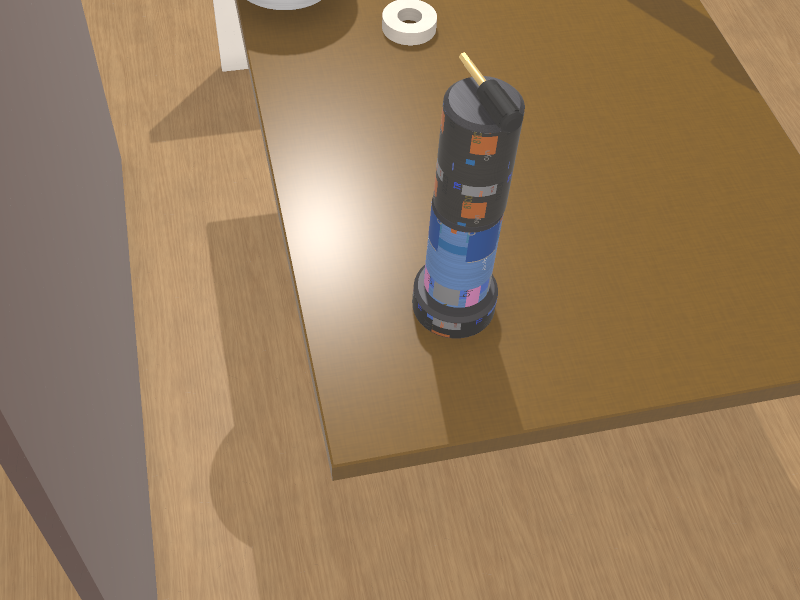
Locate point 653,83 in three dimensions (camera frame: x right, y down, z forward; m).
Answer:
(0.318, -0.271, 1.239)

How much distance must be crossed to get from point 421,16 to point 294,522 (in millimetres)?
775

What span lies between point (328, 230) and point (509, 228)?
0.20 m

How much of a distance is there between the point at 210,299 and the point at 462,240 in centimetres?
97.2

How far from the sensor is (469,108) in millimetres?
787

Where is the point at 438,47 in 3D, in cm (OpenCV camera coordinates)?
(4.9, -32.2, 126.3)

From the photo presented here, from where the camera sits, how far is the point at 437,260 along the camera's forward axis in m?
0.93

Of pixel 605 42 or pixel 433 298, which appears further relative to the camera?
pixel 605 42

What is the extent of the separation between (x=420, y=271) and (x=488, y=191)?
18.6 centimetres

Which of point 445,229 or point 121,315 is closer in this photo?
point 445,229

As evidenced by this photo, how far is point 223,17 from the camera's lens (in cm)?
203.0

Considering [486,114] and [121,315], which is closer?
[486,114]

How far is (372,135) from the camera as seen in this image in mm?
1162

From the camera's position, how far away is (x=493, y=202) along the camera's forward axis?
0.85 meters

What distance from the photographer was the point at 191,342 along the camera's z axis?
171.5 centimetres

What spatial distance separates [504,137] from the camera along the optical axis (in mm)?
787

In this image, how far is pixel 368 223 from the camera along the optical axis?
1.08 meters

